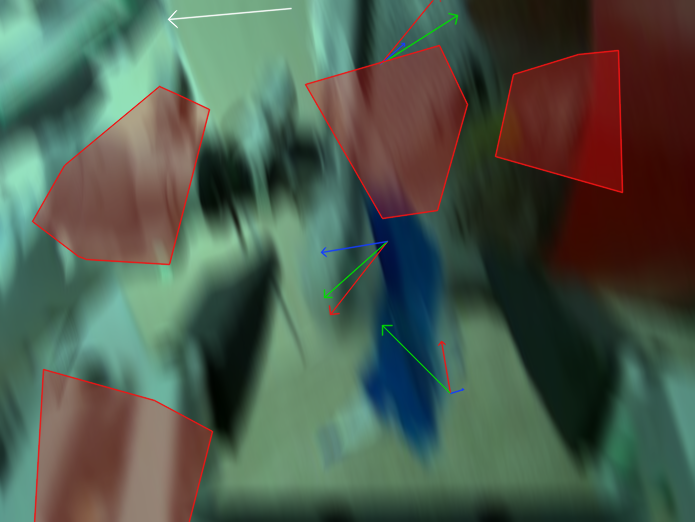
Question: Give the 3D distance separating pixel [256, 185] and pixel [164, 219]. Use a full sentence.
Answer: In the real scene, pixel [256, 185] and pixel [164, 219] are separated by 9.5 centimeters, point to point.

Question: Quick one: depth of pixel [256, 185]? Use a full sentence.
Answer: In this image, the depth of pixel [256, 185] is roughly 33.0 centimeters.

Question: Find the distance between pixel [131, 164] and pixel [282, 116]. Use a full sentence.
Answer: The segment joining pixel [131, 164] and pixel [282, 116] has a length of 14.8 centimeters.

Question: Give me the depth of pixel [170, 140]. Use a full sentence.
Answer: The depth of pixel [170, 140] is 34.0 centimeters.

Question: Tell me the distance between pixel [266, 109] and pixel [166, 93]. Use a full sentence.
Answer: A straight line from pixel [266, 109] to pixel [166, 93] would be 9.8 centimeters long.

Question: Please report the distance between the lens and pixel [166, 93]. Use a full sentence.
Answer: Pixel [166, 93] is at a depth of 33.7 centimeters.

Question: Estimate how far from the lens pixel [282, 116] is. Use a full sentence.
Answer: Pixel [282, 116] sits 33.7 centimeters from the camera.

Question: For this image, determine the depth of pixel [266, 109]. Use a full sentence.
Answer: The image puts pixel [266, 109] at a depth of 33.3 centimeters.

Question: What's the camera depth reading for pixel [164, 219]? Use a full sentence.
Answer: In camera coordinates, pixel [164, 219] has a depth of 34.2 centimeters.

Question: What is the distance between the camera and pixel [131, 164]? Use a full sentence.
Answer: The depth of pixel [131, 164] is 33.7 centimeters.

